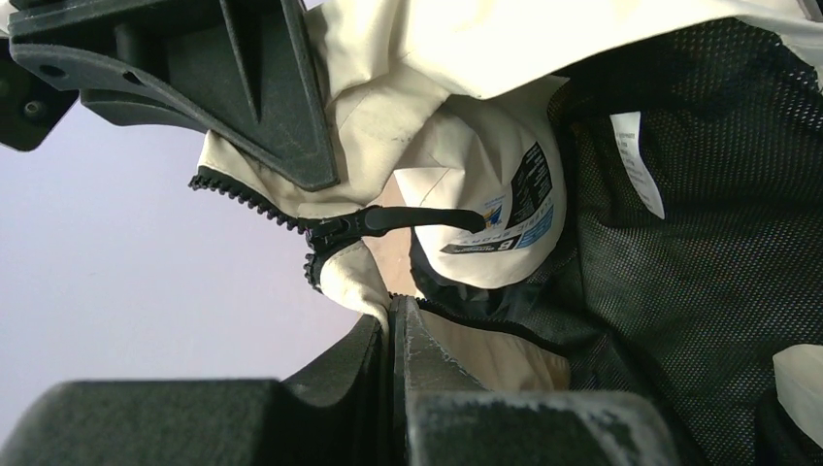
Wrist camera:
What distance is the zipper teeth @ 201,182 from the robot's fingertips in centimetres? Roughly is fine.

Around 8 cm

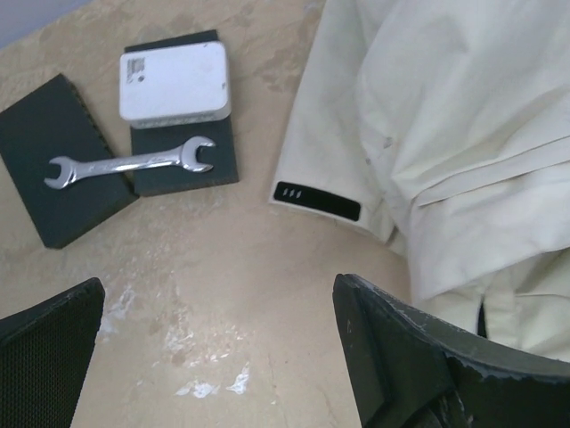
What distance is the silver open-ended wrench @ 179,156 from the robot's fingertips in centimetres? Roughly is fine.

Around 24 cm

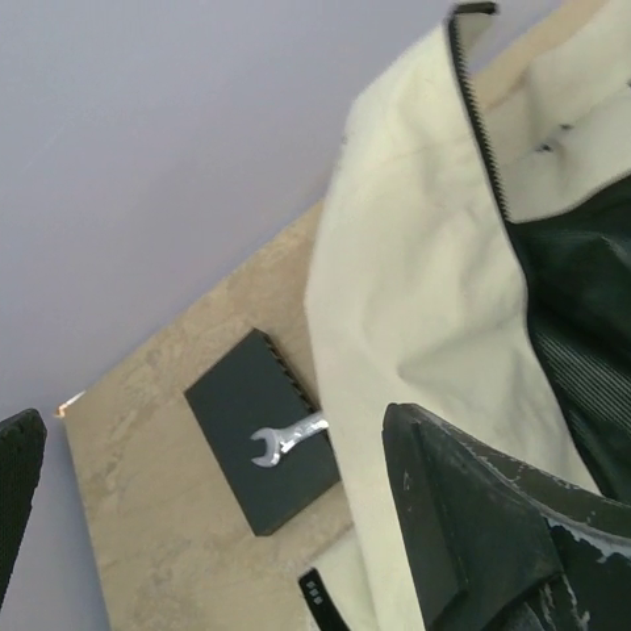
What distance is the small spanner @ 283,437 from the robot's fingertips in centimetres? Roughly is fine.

Around 34 cm

